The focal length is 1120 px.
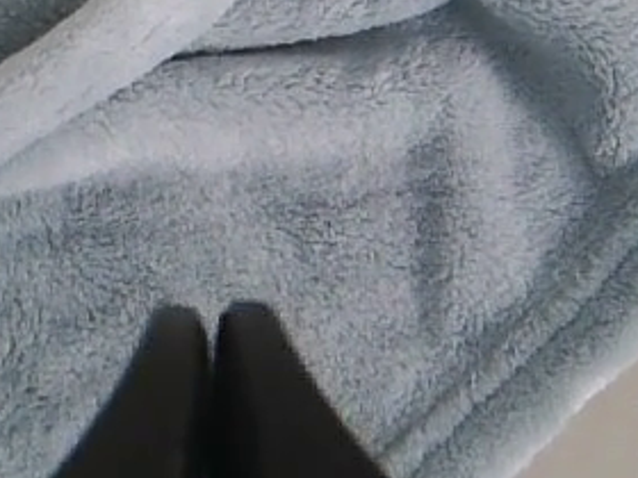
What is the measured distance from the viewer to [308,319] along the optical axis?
0.870 ft

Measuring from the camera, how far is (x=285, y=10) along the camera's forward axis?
0.835 ft

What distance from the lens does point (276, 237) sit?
266mm

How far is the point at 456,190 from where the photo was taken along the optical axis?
0.879 ft

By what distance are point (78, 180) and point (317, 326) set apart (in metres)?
0.066

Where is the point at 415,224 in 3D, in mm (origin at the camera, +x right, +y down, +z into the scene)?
(23, -4, 268)

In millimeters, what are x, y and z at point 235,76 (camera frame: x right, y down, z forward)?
(-19, -37, 256)

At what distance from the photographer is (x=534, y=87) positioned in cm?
27.0

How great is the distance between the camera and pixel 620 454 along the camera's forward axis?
0.900ft

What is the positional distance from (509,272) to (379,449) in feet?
0.164

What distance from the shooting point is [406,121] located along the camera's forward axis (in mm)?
266

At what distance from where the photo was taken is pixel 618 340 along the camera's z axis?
0.875 feet

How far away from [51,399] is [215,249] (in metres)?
0.050

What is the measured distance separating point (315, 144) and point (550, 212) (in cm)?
5.7

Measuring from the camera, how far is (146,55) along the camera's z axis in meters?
0.231

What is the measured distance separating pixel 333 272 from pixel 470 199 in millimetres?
36

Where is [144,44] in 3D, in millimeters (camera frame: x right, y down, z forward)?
(-36, -40, 225)
